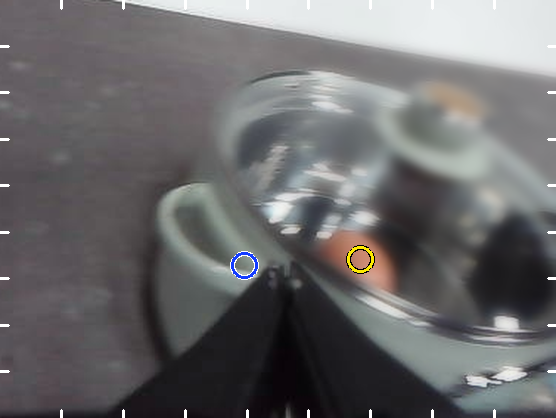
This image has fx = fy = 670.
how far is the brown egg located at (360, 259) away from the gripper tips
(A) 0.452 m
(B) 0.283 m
(B)
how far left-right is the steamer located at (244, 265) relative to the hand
left 0.019 m
